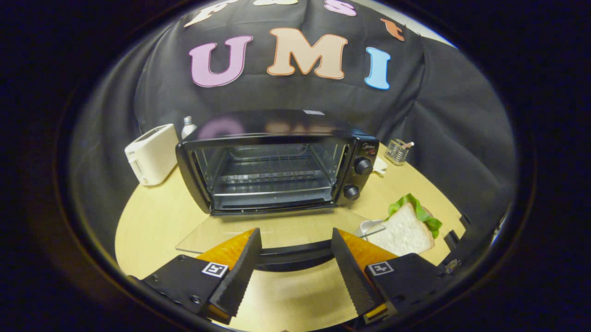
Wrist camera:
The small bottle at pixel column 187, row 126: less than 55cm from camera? Yes.
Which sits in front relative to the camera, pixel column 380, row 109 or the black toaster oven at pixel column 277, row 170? The black toaster oven at pixel column 277, row 170, it seems.
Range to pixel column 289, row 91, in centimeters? It's 56.2cm away.
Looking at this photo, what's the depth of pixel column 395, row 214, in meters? Roughly 0.206m.
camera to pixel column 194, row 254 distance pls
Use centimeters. Close to 19.0cm.
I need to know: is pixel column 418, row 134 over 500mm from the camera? Yes.
